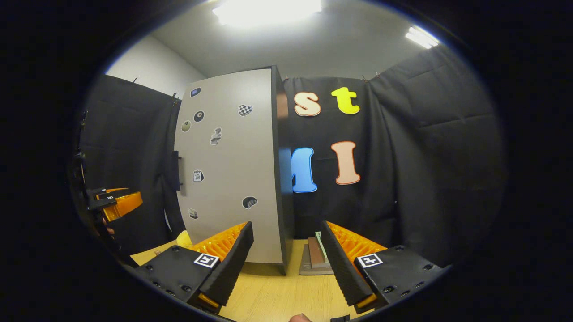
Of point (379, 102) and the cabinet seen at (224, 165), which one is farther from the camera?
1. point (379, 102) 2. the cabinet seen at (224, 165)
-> 1. point (379, 102)
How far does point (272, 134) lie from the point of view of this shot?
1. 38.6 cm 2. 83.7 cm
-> 1. 38.6 cm
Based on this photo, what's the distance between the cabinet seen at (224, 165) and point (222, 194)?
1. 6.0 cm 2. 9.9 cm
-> 2. 9.9 cm
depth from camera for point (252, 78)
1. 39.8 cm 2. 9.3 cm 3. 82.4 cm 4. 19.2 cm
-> 1. 39.8 cm
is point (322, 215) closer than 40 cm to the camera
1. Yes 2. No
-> 2. No
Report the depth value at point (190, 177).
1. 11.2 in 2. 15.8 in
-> 2. 15.8 in
